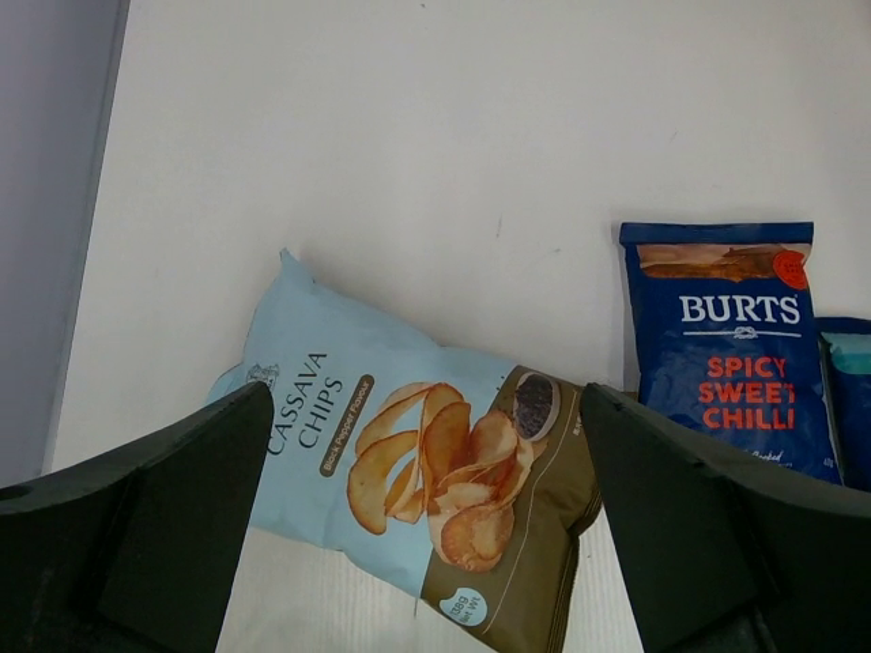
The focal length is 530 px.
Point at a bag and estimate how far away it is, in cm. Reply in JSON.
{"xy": [430, 461], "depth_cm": 29.9}
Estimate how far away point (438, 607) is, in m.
0.300
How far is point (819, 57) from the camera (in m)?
0.413
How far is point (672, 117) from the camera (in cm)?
41.2
